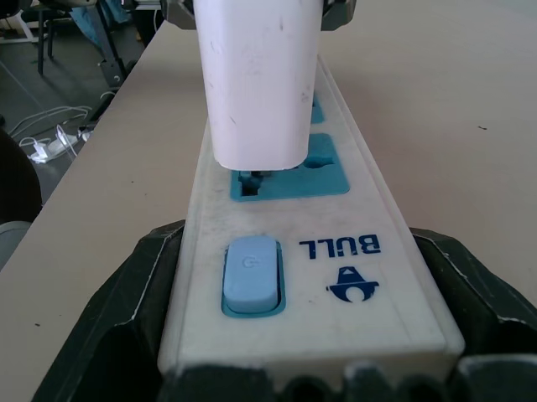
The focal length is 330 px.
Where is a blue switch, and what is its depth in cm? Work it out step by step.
Position in the image: (251, 274)
Edges: (224, 274), (277, 274)
Apparent size = 277 - 224 = 53 px
True size ≈ 1.1 cm
Depth = focal length · true size / apparent size = 330 · 1.1 / 53 = 6.8 cm
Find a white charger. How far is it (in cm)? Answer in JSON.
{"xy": [258, 80], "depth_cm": 6.7}
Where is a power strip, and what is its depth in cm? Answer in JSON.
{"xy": [336, 252], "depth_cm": 7.5}
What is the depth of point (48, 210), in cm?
15.5
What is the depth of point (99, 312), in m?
0.060
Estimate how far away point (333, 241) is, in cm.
7.7
